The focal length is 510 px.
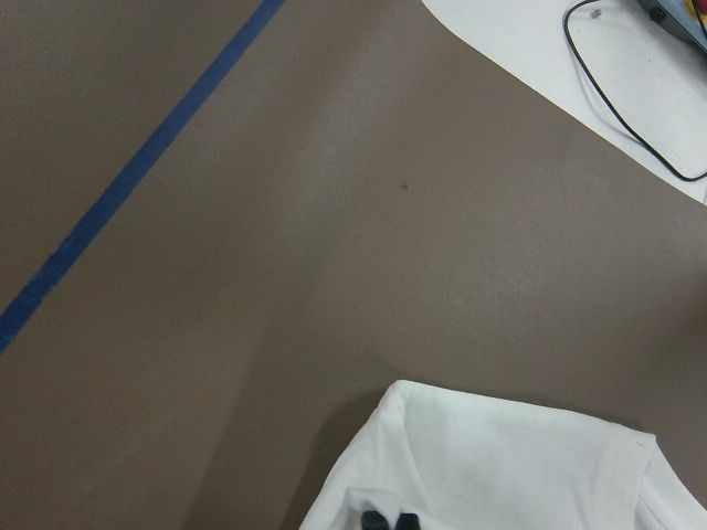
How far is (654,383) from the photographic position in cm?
30.6

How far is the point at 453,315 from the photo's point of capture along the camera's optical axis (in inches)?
10.98

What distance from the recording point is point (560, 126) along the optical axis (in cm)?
33.8

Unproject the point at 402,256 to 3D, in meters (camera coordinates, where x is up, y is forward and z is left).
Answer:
(0.006, 0.279, -0.026)

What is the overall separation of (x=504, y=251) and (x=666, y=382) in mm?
128

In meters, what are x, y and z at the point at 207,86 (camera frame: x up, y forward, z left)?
(0.096, 0.272, 0.078)

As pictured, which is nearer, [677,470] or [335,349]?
[335,349]

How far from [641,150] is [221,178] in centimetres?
42.9

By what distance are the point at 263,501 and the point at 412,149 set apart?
0.202 m

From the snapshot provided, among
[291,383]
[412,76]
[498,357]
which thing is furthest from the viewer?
[412,76]

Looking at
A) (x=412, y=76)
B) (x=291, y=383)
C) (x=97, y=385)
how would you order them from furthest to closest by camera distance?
(x=412, y=76), (x=291, y=383), (x=97, y=385)

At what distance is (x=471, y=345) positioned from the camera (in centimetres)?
27.7

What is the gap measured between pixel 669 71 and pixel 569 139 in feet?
1.026

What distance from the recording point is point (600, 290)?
1.023 ft

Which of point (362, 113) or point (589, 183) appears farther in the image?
point (589, 183)

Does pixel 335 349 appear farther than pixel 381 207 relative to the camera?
No

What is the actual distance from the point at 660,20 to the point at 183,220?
572 mm

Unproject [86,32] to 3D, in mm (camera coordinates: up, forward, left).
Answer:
(120, 261, 136)

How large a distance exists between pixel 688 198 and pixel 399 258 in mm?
224

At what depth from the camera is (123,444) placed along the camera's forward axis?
0.217 m

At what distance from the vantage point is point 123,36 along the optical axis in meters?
0.266

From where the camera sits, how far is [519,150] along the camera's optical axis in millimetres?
323

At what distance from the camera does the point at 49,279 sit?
0.740 ft
